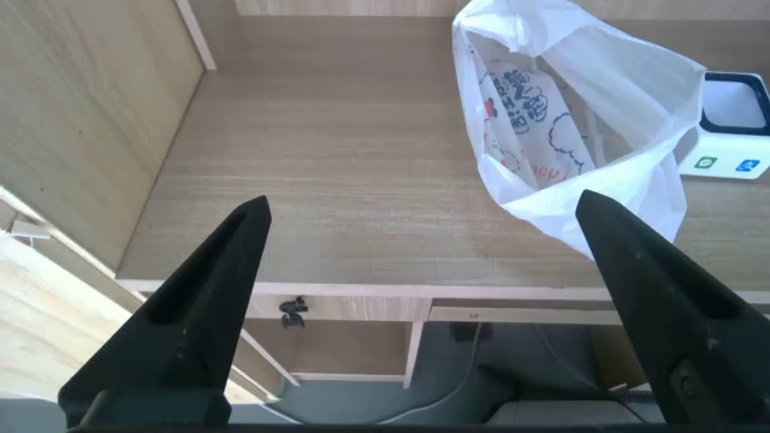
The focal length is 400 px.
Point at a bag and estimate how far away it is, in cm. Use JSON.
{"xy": [581, 95], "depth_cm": 45.9}
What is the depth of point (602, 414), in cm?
92.8
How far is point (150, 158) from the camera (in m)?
0.431
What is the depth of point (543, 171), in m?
0.433
